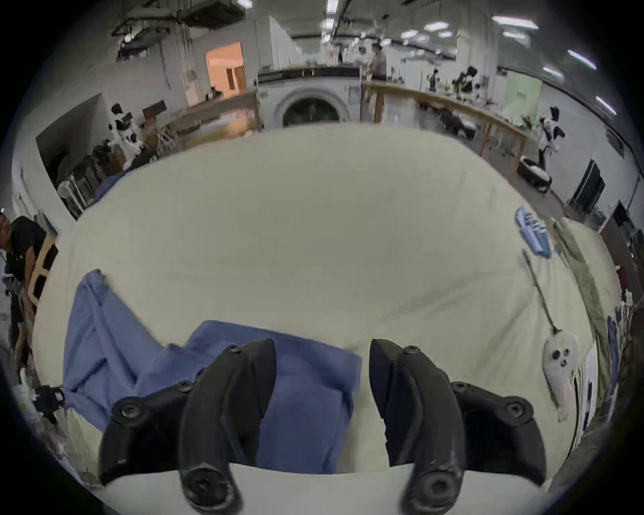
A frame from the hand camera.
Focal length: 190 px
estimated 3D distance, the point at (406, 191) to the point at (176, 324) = 403 mm.
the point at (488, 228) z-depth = 253 mm.
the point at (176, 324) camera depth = 172 mm.
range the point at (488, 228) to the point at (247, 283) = 395 mm.
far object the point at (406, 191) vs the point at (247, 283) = The point at (406, 191).
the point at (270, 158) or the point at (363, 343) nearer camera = The point at (363, 343).
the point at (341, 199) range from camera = 296 mm.
